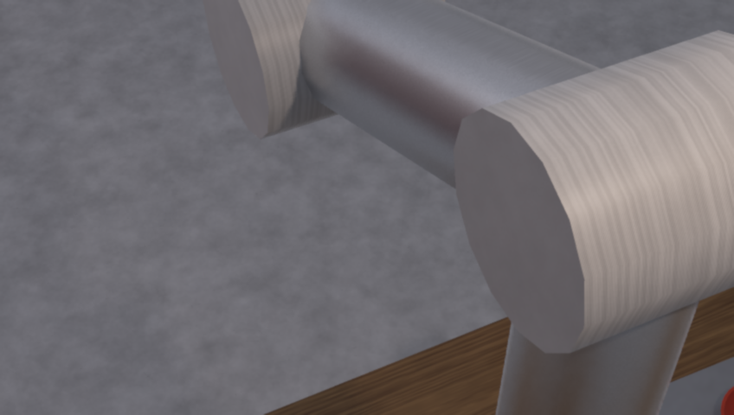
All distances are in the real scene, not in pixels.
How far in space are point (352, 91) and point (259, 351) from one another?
141.7cm

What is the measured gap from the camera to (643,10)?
103.52 inches

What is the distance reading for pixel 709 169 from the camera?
47.7 cm

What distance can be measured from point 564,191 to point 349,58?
0.701 ft

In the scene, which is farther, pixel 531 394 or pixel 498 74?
pixel 531 394

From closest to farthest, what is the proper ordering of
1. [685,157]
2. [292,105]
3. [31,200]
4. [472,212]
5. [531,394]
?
[685,157]
[472,212]
[531,394]
[292,105]
[31,200]

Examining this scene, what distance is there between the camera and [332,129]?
7.815ft

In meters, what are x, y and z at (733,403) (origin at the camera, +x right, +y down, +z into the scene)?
(0.343, 0.183, 1.153)

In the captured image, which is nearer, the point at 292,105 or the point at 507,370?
the point at 507,370

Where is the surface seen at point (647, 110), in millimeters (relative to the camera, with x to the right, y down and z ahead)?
(110, -38, 484)

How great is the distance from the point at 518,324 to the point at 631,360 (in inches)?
2.25

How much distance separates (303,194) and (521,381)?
1.671 metres

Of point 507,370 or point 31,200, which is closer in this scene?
point 507,370

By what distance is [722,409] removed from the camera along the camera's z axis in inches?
44.61

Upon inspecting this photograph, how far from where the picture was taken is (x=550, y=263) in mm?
487

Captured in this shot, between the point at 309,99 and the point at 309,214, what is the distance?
5.001ft

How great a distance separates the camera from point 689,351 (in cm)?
121.0

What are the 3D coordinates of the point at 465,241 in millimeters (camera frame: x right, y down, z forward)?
(174, 60, 2182)

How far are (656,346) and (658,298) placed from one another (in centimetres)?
6.8

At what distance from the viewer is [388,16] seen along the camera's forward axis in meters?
0.637

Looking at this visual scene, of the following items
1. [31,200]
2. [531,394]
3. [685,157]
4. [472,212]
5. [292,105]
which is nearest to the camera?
[685,157]

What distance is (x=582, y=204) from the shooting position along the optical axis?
0.462m

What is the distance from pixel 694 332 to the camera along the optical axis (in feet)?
4.024
